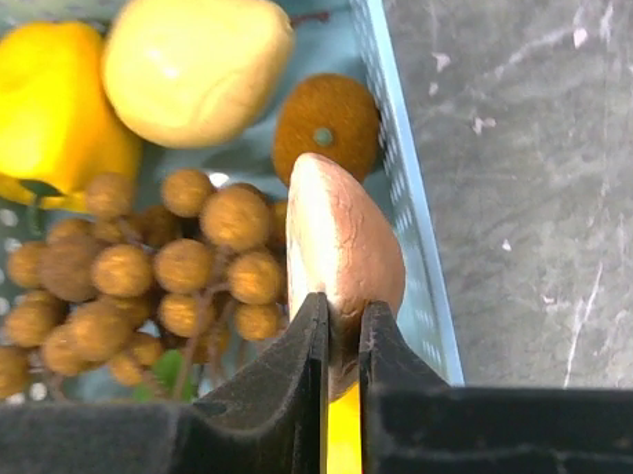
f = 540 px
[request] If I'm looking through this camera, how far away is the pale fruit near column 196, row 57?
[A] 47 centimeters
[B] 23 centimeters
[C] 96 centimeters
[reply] B
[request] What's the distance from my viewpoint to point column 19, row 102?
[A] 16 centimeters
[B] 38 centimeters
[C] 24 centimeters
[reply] C
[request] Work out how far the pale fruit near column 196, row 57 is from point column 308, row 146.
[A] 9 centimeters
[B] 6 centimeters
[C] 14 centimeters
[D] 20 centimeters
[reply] B
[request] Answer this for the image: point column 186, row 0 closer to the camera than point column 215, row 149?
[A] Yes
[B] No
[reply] A
